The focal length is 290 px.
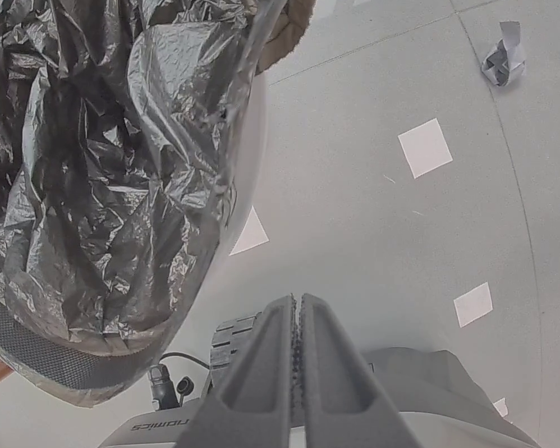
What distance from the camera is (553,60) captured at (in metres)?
0.267

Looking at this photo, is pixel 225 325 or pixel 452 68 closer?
pixel 452 68

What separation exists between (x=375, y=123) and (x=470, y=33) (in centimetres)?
18.3

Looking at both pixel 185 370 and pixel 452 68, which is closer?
pixel 452 68

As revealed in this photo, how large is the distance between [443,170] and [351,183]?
122mm

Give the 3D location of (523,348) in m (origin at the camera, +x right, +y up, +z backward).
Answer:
(0.422, -0.251, -0.416)

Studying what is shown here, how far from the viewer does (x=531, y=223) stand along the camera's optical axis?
0.345 m

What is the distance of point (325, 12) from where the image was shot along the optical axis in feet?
0.917

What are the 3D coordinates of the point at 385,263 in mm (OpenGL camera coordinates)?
(136, -54, -372)

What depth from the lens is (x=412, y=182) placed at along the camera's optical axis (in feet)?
1.105

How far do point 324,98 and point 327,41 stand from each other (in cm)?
7.0

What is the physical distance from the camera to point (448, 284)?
1.240ft

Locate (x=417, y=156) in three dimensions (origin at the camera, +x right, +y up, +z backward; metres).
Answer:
(0.170, 0.078, -0.326)

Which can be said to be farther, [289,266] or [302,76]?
[289,266]

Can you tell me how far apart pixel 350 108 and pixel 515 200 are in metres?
0.275

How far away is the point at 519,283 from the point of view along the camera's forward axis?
0.375 metres

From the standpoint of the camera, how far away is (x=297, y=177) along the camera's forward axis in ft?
1.128

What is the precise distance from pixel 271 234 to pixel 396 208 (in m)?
0.161

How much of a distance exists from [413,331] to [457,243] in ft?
0.475

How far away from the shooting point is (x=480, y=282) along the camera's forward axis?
1.233ft

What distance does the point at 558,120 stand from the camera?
29.5cm
